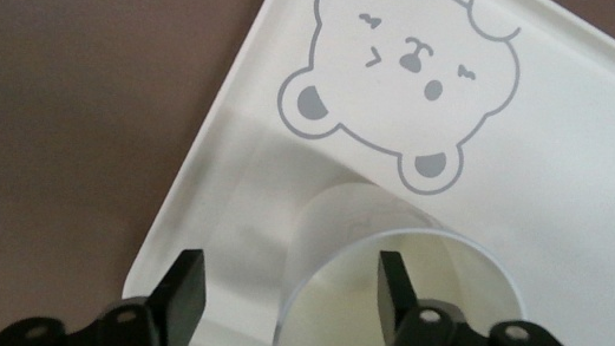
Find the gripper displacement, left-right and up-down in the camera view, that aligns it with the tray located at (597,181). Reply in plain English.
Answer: It needs 14.8 cm to the right and 2.4 cm up.
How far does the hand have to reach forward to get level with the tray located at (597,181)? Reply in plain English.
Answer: Estimated 6.2 cm.
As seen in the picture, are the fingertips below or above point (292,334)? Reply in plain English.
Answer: The fingertips appear above point (292,334) in the picture.
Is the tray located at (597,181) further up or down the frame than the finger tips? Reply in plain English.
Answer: In the frame, the tray located at (597,181) appears further up.
